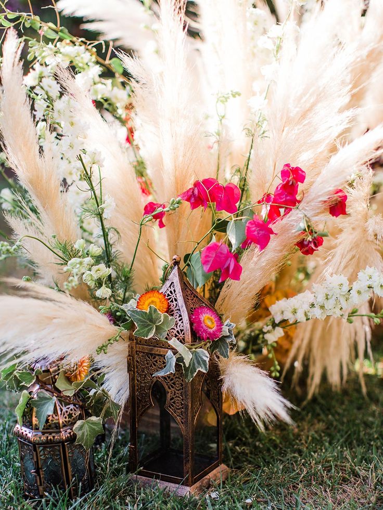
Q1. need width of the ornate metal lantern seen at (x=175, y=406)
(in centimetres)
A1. 15.8 centimetres

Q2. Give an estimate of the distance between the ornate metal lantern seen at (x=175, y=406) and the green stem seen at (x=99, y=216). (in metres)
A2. 0.343 metres

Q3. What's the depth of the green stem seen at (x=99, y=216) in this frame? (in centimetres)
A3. 129.3 centimetres

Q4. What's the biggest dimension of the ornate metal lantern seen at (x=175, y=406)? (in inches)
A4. 16.0 inches

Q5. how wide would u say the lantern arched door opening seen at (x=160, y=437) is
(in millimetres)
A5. 87 millimetres

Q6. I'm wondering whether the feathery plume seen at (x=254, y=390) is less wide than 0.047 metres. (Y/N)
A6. N

